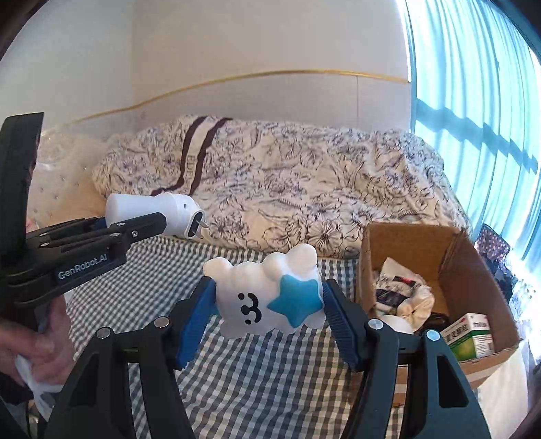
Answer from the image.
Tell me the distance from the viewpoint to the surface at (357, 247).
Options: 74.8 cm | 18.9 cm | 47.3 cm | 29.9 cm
47.3 cm
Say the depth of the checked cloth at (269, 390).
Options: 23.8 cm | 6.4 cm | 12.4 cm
23.8 cm
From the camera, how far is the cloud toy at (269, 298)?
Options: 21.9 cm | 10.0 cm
10.0 cm
